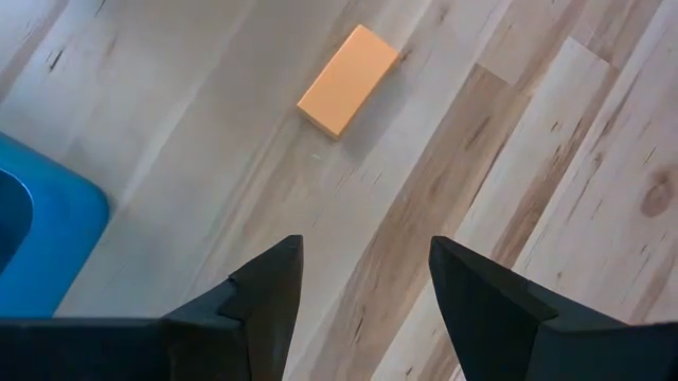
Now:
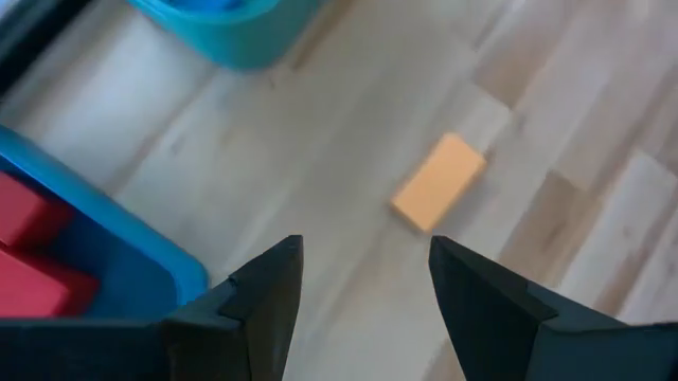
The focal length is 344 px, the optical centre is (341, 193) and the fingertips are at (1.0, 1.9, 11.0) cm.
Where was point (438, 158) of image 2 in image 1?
[343, 54]
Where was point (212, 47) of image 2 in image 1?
out of view
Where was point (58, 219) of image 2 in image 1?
out of view
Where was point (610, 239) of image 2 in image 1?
[539, 133]
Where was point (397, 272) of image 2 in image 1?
[313, 186]
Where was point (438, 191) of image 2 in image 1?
[348, 93]
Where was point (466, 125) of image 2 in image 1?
[382, 15]
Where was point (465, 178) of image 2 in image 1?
[378, 77]
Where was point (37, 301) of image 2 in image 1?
out of view
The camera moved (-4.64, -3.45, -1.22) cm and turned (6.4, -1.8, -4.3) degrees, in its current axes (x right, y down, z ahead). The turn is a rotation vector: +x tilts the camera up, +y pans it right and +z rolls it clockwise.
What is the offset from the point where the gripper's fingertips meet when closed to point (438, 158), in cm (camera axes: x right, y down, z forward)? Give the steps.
Same point in image 1: (343, 54)
Lens distortion: small
Corrected for the turn = (343, 54) rotated by (-6.4, 1.8, 4.3) degrees = (362, 98)
Shift in x = 362 − 438 = -76 px
Pixels from centre = 362 − 341 = 21 px
Depth = (focal length × move right − pixels from centre × move ahead) / shift = (344 × (-4.64) − 21 × (-1.22)) / (-76) = (-1596.16 − (-25.62)) / (-76) = -1570.54 / (-76) = 20.7 cm
Right of the camera = (x − centre x) × depth / focal length = (438 − 341) × 20.7 / 344 = 5.8 cm
Down from the camera = (y − centre y) × depth / focal length = (158 − 193) × 20.7 / 344 = -2.1 cm
Offset = (right, down, depth) − fingertips = (5.8, -2.1, 20.7) − (1.0, 1.9, 11.0) = (4.8, -4.0, 9.7) cm
Would closing now pinch that exact spot? no
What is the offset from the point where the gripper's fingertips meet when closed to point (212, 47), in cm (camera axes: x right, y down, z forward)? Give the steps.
Same point in image 1: out of view, so can't triangulate
Depth by eye ≈ 18.3 cm
Right of the camera = (x − centre x) × depth / focal length = (212 − 341) × 18.3 / 344 = -6.9 cm
Down from the camera = (y − centre y) × depth / focal length = (47 − 193) × 18.3 / 344 = -7.8 cm
Offset = (right, down, depth) − fingertips = (-6.9, -7.8, 18.3) − (1.0, 1.9, 11.0) = (-7.9, -9.7, 7.3) cm
Would closing now pinch that exact spot? no
